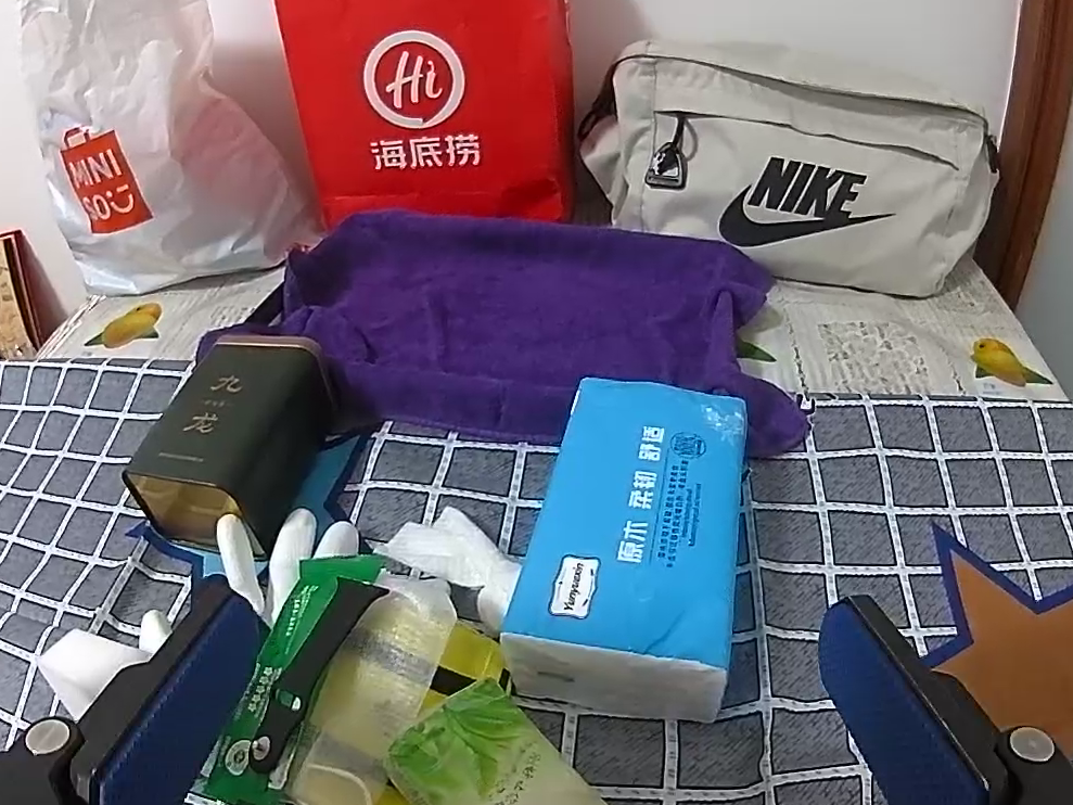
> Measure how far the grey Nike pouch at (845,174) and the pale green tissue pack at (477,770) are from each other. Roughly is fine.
48 cm
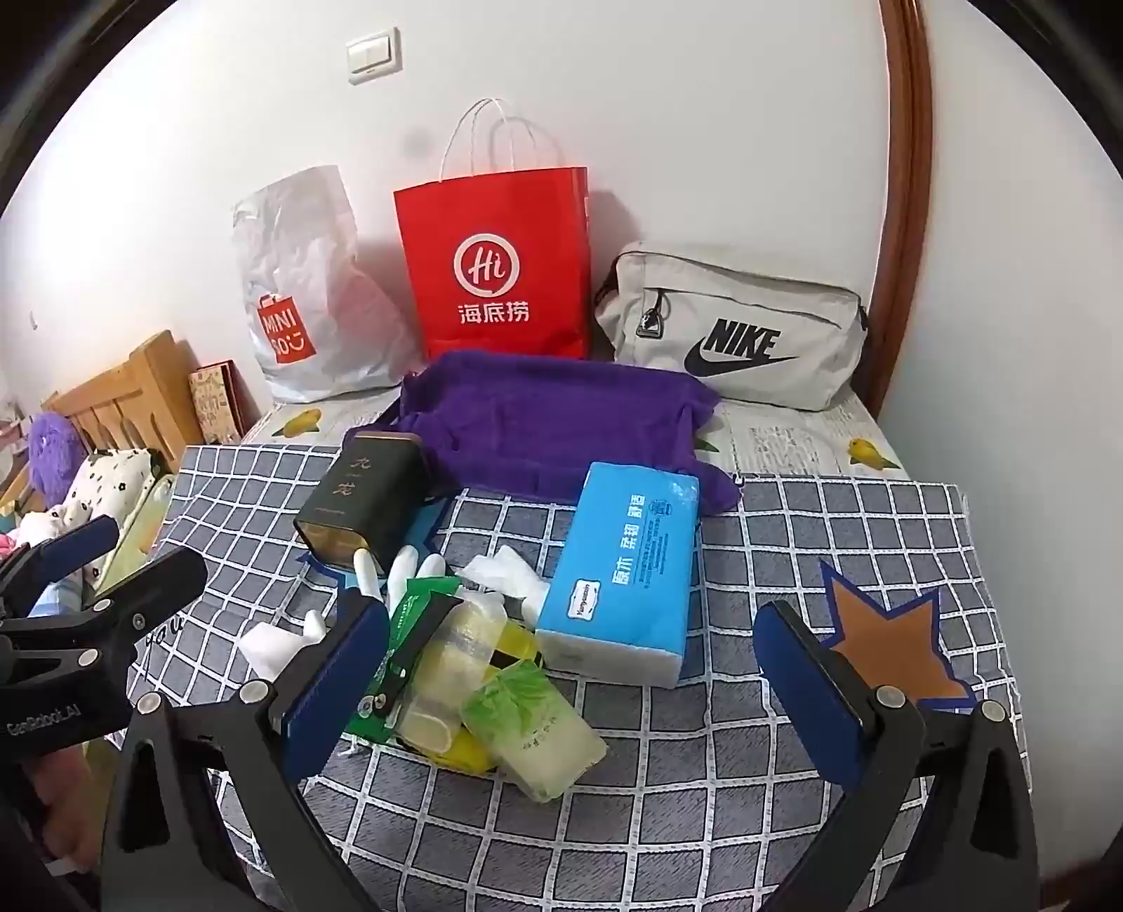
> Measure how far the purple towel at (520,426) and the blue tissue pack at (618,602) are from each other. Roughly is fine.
28 cm
